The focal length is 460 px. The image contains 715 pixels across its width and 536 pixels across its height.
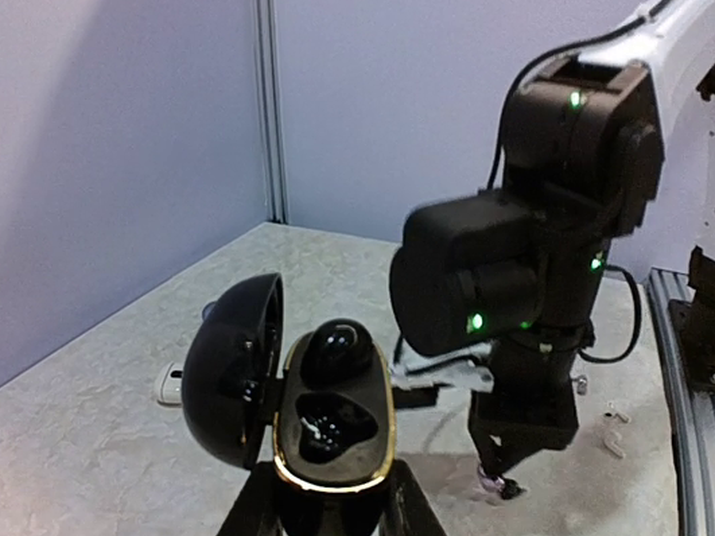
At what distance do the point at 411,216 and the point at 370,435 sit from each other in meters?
0.143

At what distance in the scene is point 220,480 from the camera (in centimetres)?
35.4

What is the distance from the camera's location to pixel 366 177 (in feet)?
2.777

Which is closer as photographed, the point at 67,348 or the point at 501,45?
the point at 67,348

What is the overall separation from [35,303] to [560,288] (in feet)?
1.907

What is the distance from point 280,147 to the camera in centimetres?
89.6

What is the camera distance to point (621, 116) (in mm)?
182

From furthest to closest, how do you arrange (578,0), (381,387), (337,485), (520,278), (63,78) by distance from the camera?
(578,0), (63,78), (520,278), (381,387), (337,485)

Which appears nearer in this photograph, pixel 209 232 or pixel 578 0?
pixel 578 0

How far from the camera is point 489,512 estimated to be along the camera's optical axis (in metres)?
0.324

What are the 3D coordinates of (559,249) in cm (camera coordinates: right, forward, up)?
(9.9, 21.1, 0.8)

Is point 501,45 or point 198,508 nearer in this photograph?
point 198,508

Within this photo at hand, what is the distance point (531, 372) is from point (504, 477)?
0.142 m

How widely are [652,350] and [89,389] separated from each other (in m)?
0.671

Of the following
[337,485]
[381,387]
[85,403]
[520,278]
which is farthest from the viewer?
[85,403]

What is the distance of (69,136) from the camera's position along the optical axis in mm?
488

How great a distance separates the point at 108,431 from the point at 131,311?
0.240 meters

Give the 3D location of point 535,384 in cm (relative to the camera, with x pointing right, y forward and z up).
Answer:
(10.8, 25.9, -7.1)

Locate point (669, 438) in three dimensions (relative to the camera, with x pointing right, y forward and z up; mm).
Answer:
(311, 364, -171)

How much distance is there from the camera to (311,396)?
86mm

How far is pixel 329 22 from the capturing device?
2.436 ft

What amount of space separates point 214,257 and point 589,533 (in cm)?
67.0

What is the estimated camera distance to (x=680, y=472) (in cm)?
32.9
